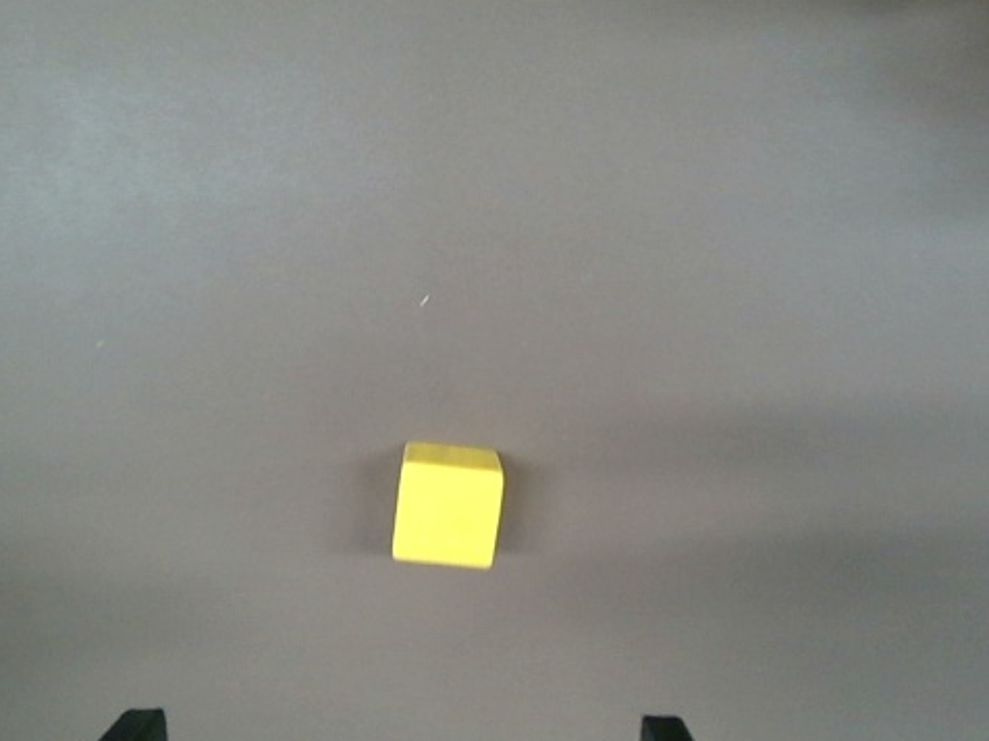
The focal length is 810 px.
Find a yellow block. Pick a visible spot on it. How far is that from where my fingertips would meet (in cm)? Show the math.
Where the fingertips would meet: pixel (411, 735), depth ~ 16.4 cm
Yellow block: pixel (449, 503), depth ~ 39.1 cm
Forward = object depth - fingertip depth = 39.1 - 16.4 = 22.7 cm
Right of the fingertips ~ 0.4 cm
Down from the fingertips ~ -3.1 cm
Distance = sqrt(forward**2 + right**2 + down**2) = sqrt(22.7**2 + 0.4**2 + (-3.1)**2) = 22.9 cm
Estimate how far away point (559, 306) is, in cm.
41.7
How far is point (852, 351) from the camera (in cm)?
42.0
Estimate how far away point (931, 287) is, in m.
0.412
